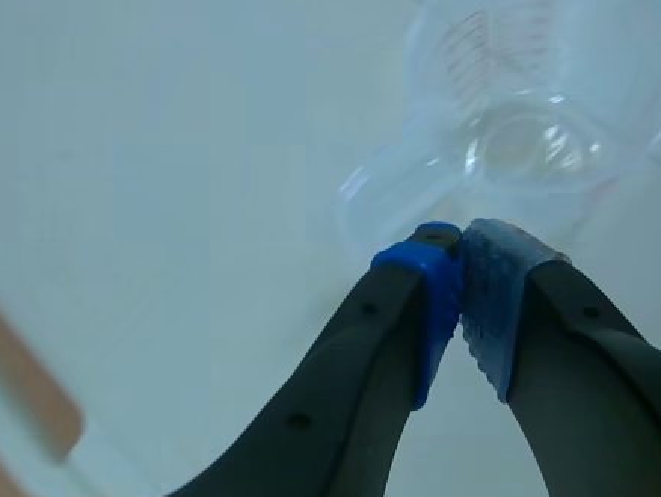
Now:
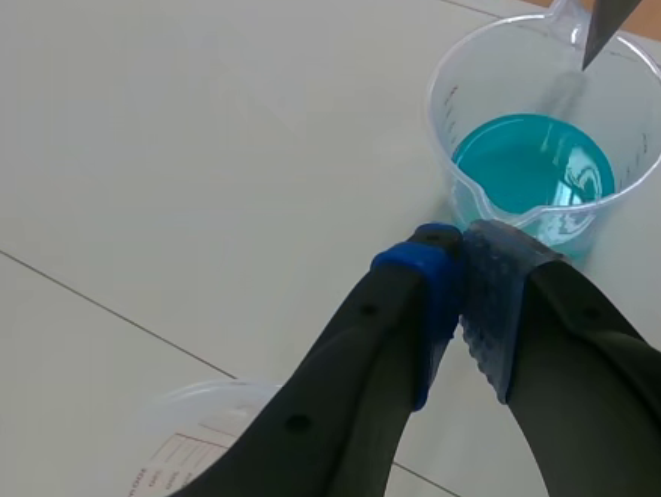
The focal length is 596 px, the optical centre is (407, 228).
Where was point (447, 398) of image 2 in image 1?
[654, 96]
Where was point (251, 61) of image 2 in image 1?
out of view
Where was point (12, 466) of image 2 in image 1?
[258, 75]
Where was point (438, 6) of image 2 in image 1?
out of view
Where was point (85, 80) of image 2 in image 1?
out of view
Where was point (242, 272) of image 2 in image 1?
out of view
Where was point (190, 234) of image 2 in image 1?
out of view
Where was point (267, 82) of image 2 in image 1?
out of view
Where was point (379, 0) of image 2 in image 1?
out of view
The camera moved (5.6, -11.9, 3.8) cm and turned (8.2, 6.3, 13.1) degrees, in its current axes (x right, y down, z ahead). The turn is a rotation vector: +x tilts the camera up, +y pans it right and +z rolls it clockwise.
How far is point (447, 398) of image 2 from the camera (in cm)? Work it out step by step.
In image 1: (654, 96)
Lens distortion: small
Corrected for the turn = (654, 96) rotated by (-8.2, -6.3, -13.1) degrees = (551, 144)
Parallax in y = 144 - 398 = -254 px
Pixels from centre = 144 - 228 = -84 px
Depth = (focal length * move down - pixels from centre * move ahead) / parallax = (596 * (-11.9) - (-84) * 3.8) / (-254) = (-7092.4 - (-319.2)) / (-254) = -6773.2 / (-254) = 26.7 cm
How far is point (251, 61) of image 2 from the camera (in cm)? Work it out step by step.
In image 1: out of view, so can't triangulate
Depth by eye ~ 35.9 cm
